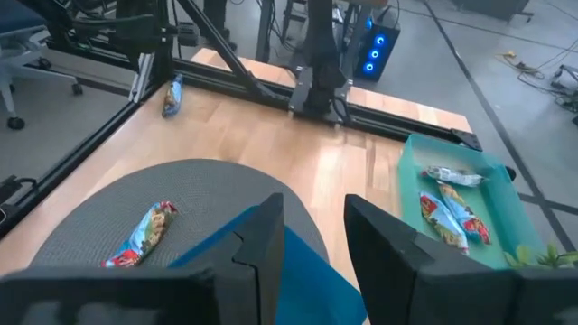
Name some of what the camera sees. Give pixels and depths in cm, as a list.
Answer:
- blue tray [312,283]: 37.1 cm

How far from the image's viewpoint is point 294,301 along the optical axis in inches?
14.51

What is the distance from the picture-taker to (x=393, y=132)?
0.65 m

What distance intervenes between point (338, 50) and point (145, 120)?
0.40 m

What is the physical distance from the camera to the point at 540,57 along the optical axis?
3.86m

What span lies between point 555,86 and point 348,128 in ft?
13.45

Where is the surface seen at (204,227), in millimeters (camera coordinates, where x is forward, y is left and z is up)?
(418, 120, -97)

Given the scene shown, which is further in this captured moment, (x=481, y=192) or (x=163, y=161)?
(x=481, y=192)

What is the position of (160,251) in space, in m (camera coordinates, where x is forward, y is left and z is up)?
(0.381, 0.168, -0.121)

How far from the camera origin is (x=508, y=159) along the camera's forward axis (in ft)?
7.25

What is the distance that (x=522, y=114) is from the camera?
2767mm

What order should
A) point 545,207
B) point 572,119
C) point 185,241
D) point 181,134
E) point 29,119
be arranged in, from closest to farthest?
point 185,241 → point 181,134 → point 29,119 → point 545,207 → point 572,119

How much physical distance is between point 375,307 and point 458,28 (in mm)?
5390

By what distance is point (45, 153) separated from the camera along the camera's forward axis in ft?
4.75

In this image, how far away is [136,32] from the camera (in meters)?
0.46

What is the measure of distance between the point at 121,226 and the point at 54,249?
0.08 metres

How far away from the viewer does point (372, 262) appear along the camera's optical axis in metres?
0.08

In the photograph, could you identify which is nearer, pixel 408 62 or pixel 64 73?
pixel 64 73
